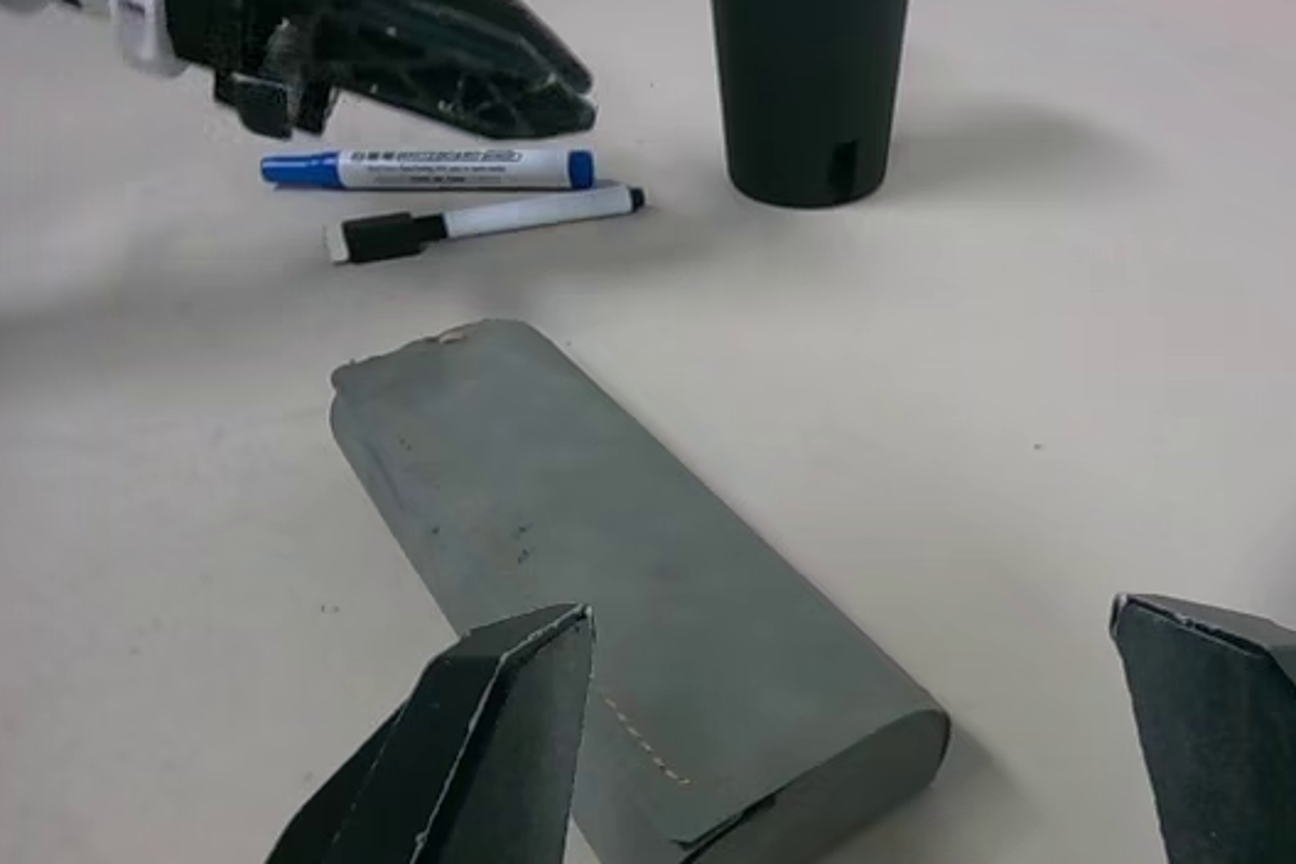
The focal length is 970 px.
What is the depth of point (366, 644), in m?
0.195
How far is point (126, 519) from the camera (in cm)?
22.0
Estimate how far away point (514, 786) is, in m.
0.077
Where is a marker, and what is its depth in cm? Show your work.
Position in the image: (374, 239)
Edges: (326, 247), (644, 194)
Size in pixels = sqrt((644 - 326)^2 + (247 - 194)^2) = 322 px
Physical size: about 10.2 cm
Distance from the camera = focal length * physical size / size in pixels = 970 * 10.2 / 322 = 30.7 cm
